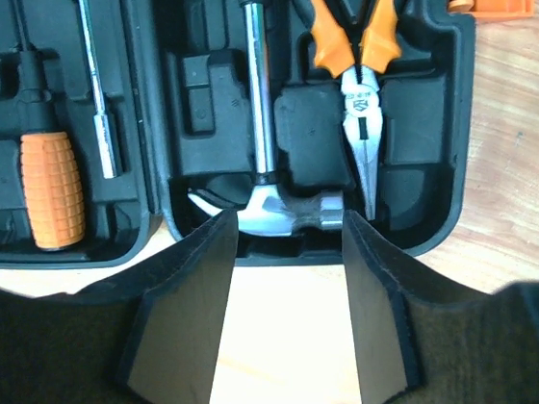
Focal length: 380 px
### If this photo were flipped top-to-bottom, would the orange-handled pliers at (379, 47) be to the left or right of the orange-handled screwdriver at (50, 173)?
right

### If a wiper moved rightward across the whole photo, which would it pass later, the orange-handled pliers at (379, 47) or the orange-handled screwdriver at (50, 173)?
the orange-handled pliers

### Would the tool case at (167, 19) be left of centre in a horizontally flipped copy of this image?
no

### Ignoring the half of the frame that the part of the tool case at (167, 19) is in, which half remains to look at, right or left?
right

